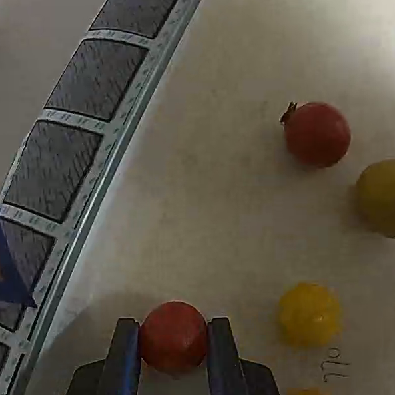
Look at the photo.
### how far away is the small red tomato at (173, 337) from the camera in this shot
The small red tomato at (173, 337) sits about 109 millimeters away.

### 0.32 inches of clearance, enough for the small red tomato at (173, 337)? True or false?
false

